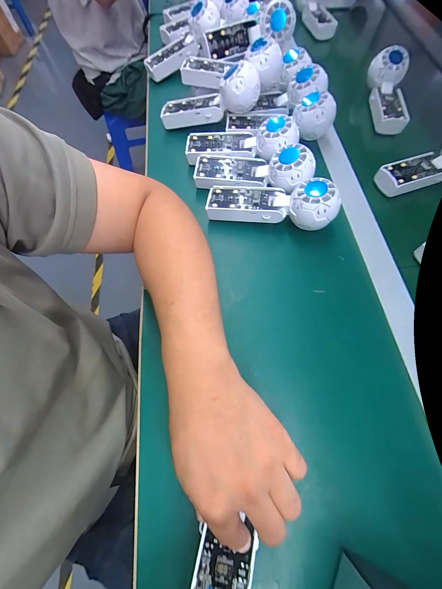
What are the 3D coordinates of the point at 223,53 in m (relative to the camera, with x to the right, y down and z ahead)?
(0.004, -0.452, 0.450)

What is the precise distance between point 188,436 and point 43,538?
0.18m

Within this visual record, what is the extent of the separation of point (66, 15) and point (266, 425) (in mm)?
1138

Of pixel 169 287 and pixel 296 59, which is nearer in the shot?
pixel 169 287

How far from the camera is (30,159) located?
18.3cm

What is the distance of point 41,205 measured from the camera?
0.637 ft

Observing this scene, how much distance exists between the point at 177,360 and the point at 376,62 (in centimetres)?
64.0

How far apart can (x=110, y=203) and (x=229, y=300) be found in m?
0.17

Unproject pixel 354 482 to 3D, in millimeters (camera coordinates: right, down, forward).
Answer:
(133, 187, 239)

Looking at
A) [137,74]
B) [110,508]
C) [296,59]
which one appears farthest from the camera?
[137,74]

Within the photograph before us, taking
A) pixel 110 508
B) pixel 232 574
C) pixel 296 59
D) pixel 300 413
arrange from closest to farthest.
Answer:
pixel 232 574 < pixel 300 413 < pixel 110 508 < pixel 296 59

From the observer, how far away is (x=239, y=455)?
0.16 meters

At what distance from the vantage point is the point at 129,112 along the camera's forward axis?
942 millimetres

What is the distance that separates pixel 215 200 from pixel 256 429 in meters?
0.28

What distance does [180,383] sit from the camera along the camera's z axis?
18.3cm

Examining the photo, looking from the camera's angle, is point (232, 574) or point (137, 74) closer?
point (232, 574)

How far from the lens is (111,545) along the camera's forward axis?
34.2cm

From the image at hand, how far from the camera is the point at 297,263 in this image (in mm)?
328

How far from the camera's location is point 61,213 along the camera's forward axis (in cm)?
20.7

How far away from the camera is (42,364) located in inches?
8.26

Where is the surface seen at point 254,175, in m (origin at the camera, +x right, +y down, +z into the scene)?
(0.049, -0.177, 0.355)

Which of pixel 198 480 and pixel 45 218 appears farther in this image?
pixel 45 218

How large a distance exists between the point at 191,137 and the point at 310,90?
20.5cm
